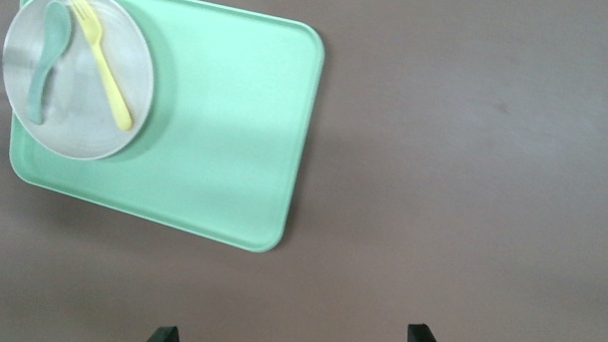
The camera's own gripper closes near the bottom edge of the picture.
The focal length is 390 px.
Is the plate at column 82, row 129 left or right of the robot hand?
Left.
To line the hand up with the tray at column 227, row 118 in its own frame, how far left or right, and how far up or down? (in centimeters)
9.4 cm left and 11.0 cm up.
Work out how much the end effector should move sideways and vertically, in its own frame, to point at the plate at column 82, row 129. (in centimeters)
28.3 cm left and 9.9 cm up.
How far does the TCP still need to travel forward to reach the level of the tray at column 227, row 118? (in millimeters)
304 mm.
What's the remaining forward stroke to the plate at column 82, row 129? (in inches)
13.1 in.
